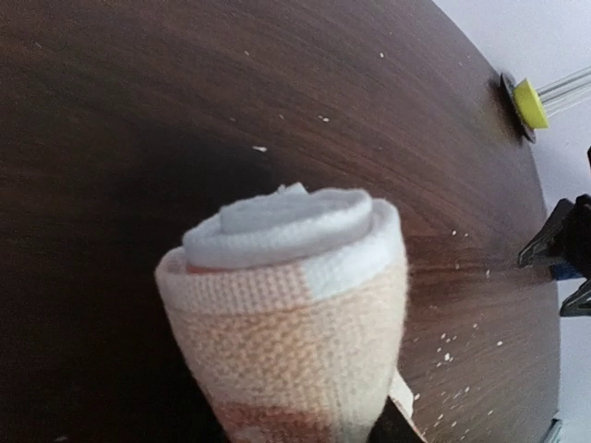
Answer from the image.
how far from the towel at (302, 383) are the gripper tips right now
My estimate: 4.5 centimeters.

